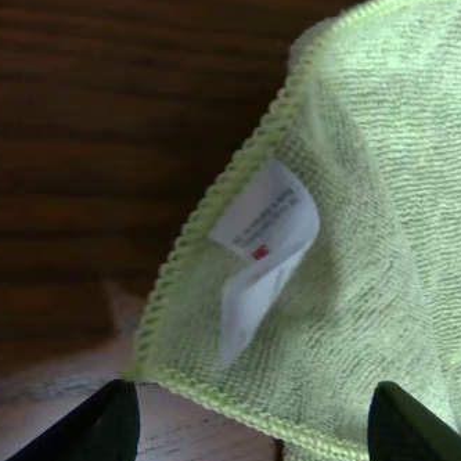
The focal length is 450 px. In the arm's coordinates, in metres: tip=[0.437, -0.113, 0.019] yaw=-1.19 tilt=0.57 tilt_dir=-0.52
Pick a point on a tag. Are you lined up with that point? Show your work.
Tag: at (266, 229)
Where the gripper would land: (233, 392)
Error right in the image ≈ 0.004 m
Error up in the image ≈ 0.037 m
Image right, in the arm's axes = (cos(yaw), sin(yaw)) = (cos(-1.19), sin(-1.19)) = (0.372, -0.928)
Image up, in the arm's axes = (-sin(yaw), cos(yaw)) = (0.928, 0.372)
Move = error right × image right + error up × image up = 0.004 × (0.372, -0.928) + 0.037 × (0.928, 0.372) = (0.036, 0.010) m
Target = tip + move = (0.437, -0.113) + (0.036, 0.010) = (0.473, -0.103) m
Length of the move = √(0.036² + 0.010²) = 0.037 m
Lined up (within 0.02 m)? 0.037 ≥ 0.02, so no
